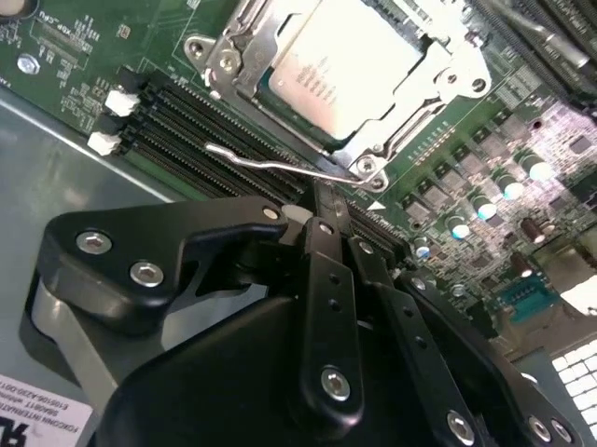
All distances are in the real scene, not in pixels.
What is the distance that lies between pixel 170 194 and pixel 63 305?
4.45 inches

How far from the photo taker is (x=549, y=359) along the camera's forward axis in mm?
181

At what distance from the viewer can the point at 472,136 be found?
156 millimetres

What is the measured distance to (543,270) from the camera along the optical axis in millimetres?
181

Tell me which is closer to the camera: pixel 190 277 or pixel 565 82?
pixel 190 277

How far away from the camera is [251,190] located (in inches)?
6.92

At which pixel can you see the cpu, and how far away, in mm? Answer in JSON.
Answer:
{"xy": [341, 70], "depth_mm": 136}

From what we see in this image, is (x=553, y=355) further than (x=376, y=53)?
Yes

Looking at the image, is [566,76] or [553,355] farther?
[553,355]

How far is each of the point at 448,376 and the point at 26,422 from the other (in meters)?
0.102

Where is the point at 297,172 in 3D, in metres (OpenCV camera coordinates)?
(0.000, -0.022, 0.168)

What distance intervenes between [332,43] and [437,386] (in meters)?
0.114

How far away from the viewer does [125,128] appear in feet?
0.487

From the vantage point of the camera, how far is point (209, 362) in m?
0.064

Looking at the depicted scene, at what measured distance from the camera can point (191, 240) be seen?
0.086m

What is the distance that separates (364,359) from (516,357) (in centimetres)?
16.0

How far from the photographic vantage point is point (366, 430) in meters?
0.064

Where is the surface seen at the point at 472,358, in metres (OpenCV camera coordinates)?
(0.046, 0.036, 0.095)
